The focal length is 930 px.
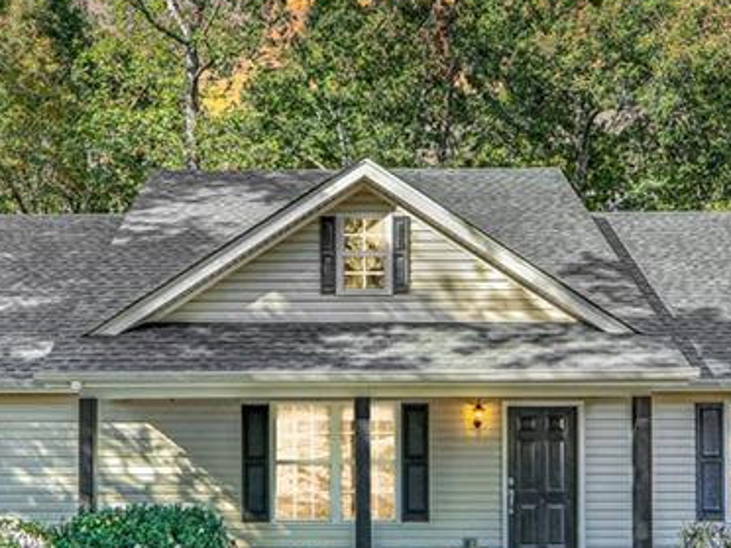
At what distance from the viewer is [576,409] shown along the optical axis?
12.4m

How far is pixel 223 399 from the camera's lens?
481 inches

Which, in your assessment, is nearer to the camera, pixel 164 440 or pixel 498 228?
pixel 164 440

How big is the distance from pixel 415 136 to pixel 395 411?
1342 centimetres

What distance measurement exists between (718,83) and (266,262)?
46.5ft

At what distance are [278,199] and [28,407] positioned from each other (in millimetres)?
5693

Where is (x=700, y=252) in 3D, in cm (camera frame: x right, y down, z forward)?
(577, -35, 1583)

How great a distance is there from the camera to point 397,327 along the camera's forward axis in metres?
12.3

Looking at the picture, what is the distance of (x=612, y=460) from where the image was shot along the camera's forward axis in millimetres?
12434

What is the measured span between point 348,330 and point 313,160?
43.7 feet

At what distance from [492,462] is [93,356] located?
5389mm

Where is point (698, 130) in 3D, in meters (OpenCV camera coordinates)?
(8.25, -3.50, 22.94)

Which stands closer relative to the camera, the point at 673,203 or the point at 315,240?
the point at 315,240

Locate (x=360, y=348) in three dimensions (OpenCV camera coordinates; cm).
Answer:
(-4, 96, 1171)

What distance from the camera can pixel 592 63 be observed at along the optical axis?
2250cm

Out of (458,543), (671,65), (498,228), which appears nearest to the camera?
(458,543)

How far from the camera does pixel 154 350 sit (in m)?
11.8

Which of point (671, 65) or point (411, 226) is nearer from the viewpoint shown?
point (411, 226)

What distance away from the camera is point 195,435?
41.8ft

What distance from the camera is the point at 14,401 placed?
13047 millimetres

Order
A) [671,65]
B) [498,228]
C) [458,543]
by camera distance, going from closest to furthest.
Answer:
[458,543], [498,228], [671,65]

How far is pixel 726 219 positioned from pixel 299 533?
9836 mm

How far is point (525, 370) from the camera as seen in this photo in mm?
11129
